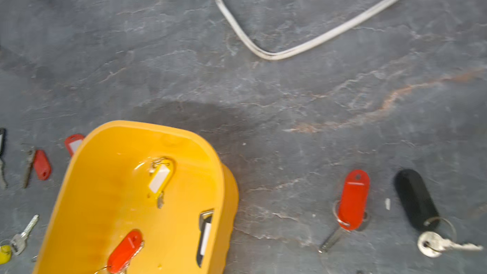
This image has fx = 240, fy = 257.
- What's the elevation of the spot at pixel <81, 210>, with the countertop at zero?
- 1.8in
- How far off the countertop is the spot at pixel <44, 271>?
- 2.4in
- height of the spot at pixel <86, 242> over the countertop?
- 1.2in
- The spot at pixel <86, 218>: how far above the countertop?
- 1.5in
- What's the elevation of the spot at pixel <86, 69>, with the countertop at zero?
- 0.0in
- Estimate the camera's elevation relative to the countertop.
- 8.8in
